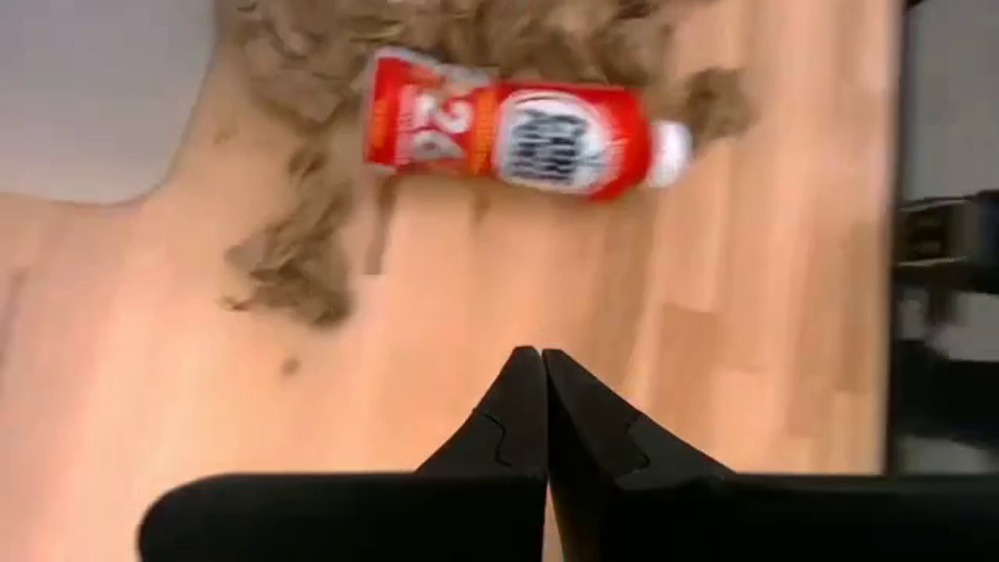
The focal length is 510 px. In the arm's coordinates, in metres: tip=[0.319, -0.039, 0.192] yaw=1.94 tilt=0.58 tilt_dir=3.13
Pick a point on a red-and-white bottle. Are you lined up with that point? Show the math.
Red-and-white bottle: at (523, 139)
Going straight down, the gripper lands at: (441, 378)
Error right in the image ≈ 0.034 m
Error up in the image ≈ 0.126 m
Image right, in the arm's axes = (cos(yaw), sin(yaw)) = (cos(1.94), sin(1.94)) = (-0.361, 0.933)
Image up, in the arm's axes = (-sin(yaw), cos(yaw)) = (-0.933, -0.361)
Move = error right × image right + error up × image up = 0.034 × (-0.361, 0.933) + 0.126 × (-0.933, -0.361) = (-0.130, -0.014) m
New position = tip + move = (0.319, -0.039) + (-0.130, -0.014) = (0.189, -0.053) m
Length of the move = √((-0.130)² + (-0.014)²) = 0.131 m
Lined up (within 0.02 m)? 0.131 ≥ 0.02, so no
